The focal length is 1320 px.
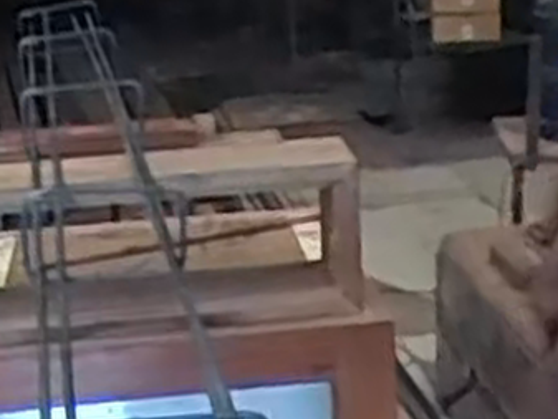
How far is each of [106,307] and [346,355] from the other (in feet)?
0.767

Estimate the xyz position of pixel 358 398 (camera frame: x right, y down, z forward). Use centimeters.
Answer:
(7.8, 18.5, 131.3)

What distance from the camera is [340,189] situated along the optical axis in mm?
1239

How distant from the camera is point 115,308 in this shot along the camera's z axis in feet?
4.098

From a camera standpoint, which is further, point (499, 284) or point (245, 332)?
point (499, 284)

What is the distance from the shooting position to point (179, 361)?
1.264 m

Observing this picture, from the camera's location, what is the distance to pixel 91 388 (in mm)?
1239

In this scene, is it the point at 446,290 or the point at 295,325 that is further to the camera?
the point at 446,290

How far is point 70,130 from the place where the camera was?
293.2 cm

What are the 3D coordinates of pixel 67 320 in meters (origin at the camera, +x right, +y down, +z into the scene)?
(-0.198, 0.104, 1.231)

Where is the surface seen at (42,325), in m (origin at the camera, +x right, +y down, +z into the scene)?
(-0.221, 0.108, 1.230)

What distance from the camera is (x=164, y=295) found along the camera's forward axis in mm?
1240

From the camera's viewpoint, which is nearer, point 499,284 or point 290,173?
point 290,173

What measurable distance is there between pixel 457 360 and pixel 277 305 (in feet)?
5.525

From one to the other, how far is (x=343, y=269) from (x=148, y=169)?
0.212 meters

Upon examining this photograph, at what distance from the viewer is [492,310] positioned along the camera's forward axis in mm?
2598

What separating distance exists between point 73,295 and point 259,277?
19.0 centimetres

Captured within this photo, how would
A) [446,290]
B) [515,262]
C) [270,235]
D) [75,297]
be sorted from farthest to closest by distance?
[446,290] → [515,262] → [270,235] → [75,297]

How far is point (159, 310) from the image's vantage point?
1.260 meters

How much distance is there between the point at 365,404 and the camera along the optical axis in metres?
1.318

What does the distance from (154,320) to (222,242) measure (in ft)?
0.826

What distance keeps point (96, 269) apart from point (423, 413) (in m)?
1.584

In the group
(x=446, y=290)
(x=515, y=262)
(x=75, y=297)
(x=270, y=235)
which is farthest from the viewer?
(x=446, y=290)
